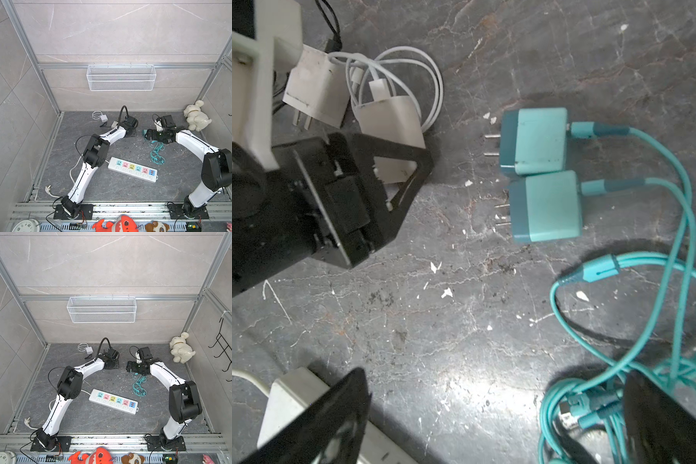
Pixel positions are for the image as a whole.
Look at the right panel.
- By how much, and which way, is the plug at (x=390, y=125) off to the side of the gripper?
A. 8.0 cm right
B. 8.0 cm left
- B
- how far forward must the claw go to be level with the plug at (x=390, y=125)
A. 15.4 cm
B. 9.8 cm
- A
